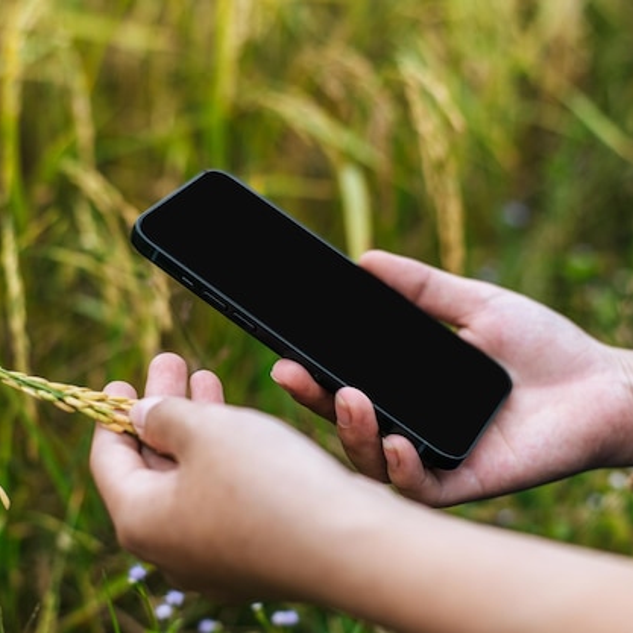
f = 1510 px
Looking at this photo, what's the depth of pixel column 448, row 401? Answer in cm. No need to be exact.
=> 54 cm
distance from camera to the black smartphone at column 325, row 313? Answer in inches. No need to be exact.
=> 21 in
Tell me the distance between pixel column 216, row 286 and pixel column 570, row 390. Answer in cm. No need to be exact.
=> 14 cm
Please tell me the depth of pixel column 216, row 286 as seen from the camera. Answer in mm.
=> 513 mm
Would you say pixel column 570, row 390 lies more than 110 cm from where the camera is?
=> No
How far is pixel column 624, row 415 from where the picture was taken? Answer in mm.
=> 548 mm
